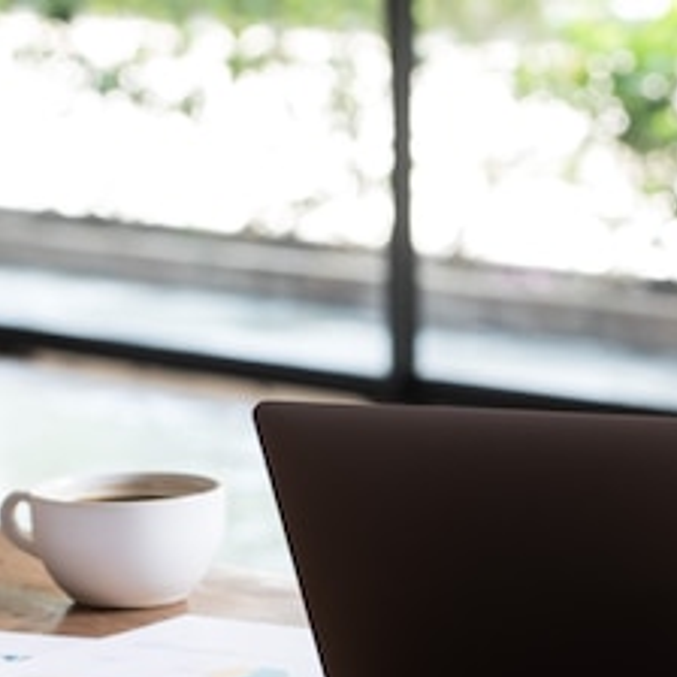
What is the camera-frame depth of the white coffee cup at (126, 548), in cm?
258.8
